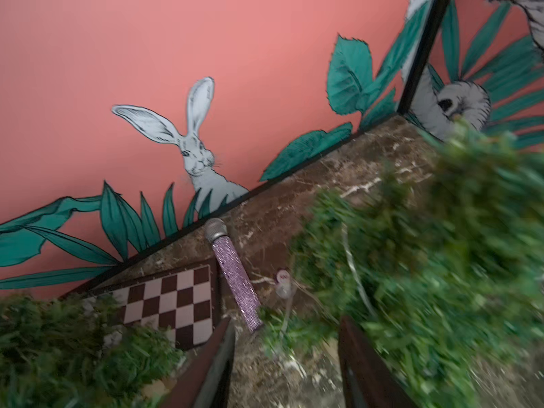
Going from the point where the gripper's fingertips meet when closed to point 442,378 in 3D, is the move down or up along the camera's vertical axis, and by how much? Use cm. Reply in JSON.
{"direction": "down", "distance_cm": 4.7}

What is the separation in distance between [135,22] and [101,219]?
0.337 metres

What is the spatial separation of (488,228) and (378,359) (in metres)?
0.064

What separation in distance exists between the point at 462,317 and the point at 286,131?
1.697ft

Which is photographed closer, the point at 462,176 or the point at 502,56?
the point at 462,176

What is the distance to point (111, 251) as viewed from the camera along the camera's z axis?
53.2cm

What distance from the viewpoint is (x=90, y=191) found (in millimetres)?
430

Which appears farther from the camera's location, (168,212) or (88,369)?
(168,212)

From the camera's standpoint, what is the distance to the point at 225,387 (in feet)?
0.281

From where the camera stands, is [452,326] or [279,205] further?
[279,205]

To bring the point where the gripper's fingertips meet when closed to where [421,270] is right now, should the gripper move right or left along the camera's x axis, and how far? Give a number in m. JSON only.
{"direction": "right", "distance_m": 0.066}

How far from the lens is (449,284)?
4.09 inches

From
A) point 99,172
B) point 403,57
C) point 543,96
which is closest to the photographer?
point 99,172

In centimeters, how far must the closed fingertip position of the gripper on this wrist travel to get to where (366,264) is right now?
6.9

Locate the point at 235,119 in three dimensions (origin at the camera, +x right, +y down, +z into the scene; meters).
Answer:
(-0.077, -0.168, 0.486)

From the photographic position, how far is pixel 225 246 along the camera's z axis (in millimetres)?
487

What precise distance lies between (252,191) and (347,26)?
1.403 ft

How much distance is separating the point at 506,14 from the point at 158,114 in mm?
735

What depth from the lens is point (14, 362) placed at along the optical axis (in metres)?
0.183

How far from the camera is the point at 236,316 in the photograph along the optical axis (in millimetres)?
445

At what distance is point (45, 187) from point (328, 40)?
580mm

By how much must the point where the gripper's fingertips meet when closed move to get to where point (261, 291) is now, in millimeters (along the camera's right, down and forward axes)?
(-26, 115, 368)

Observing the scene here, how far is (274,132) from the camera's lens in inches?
22.11

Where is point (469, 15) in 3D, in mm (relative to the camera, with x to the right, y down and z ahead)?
(467, -418, 501)

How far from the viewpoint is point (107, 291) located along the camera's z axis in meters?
0.477

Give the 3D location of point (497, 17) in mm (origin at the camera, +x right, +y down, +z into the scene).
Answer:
(494, -383, 461)

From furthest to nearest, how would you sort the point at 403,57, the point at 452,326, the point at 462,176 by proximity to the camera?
the point at 403,57
the point at 452,326
the point at 462,176
